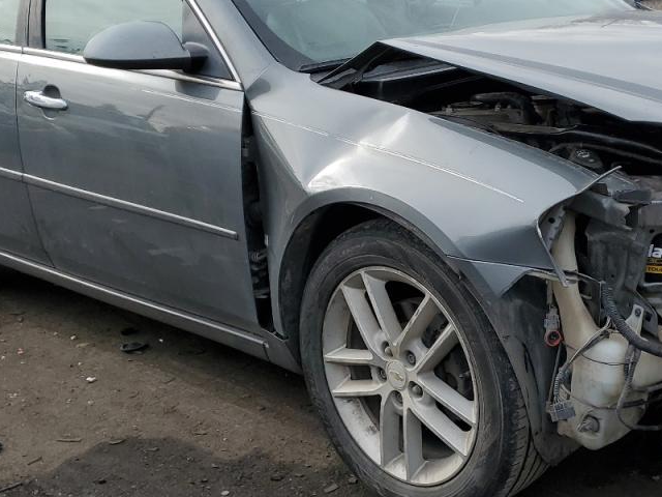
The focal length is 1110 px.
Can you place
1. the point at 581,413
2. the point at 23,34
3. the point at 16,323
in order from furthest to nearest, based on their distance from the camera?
1. the point at 16,323
2. the point at 23,34
3. the point at 581,413

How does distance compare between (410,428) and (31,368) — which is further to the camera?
(31,368)

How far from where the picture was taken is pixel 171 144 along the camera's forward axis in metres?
3.56

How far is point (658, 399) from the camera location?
2.73 metres

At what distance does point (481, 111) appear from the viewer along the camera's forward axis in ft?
10.3

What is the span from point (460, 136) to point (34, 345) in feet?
8.57

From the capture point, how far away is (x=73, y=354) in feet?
15.5

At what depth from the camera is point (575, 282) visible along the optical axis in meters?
2.66

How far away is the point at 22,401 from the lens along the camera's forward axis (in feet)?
14.1

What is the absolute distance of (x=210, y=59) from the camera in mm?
3477

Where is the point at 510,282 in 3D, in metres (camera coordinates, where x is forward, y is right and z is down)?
(2.63, 0.43, 0.08)

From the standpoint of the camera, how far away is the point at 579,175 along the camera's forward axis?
8.80 feet

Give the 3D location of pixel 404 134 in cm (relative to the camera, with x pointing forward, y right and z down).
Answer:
(298, 20, -31)

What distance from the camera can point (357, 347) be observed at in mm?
3265

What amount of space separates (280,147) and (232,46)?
1.37 feet

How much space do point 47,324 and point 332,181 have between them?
2.44m

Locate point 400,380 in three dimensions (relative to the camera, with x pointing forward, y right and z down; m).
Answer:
(3.08, 0.19, 0.36)

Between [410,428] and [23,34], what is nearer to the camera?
[410,428]

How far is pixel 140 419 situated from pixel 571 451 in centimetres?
171

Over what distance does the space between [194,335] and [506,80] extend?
90.5 inches

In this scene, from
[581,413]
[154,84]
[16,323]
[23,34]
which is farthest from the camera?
[16,323]

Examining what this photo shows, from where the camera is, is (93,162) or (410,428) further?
(93,162)

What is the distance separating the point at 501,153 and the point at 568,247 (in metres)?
0.30
